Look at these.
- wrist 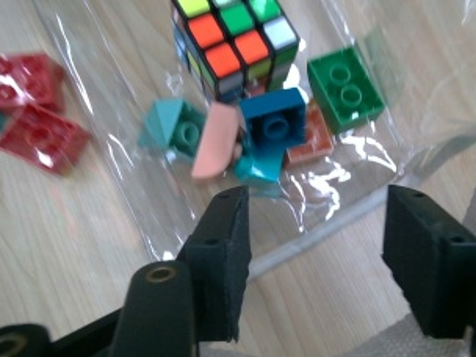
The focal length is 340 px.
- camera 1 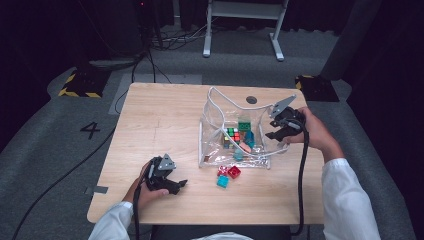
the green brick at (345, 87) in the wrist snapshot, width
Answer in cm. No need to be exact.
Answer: ~3 cm
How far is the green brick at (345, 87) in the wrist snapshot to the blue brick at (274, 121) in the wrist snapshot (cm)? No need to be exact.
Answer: ~5 cm
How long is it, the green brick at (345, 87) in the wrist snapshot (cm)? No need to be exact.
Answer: ~5 cm
